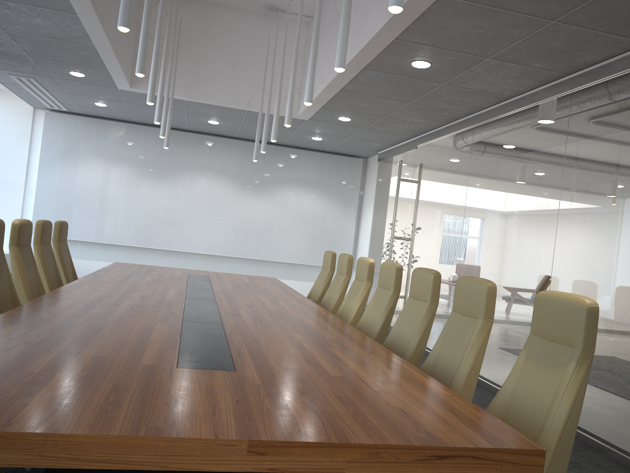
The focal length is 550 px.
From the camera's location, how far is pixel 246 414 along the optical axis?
74.8 inches

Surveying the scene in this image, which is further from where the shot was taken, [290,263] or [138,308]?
[290,263]

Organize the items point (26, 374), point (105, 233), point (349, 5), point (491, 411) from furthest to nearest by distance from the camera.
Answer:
point (105, 233) → point (349, 5) → point (491, 411) → point (26, 374)

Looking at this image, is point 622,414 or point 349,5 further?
point 622,414

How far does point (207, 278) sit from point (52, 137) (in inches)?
237

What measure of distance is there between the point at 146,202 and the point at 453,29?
316 inches

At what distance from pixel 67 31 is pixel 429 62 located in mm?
3973

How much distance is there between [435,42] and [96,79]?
5227 millimetres

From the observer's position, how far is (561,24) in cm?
446

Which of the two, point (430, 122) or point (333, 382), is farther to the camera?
point (430, 122)

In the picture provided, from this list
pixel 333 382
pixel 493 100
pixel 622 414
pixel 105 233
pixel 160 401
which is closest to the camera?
pixel 160 401

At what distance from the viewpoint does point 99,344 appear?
2684mm

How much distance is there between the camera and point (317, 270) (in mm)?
12235

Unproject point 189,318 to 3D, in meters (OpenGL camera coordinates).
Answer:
(-0.87, -0.56, -3.75)

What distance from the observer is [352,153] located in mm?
11874

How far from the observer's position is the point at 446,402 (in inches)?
93.0

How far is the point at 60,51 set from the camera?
268 inches

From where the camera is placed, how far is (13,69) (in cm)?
803

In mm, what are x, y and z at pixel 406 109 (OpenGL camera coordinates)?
(1286, 1788, -7678)

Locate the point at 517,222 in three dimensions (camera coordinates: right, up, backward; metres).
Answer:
(2.32, 0.16, -6.28)

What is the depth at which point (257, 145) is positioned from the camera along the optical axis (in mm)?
8369

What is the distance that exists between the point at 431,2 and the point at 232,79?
4880 mm

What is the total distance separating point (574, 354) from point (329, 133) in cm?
780
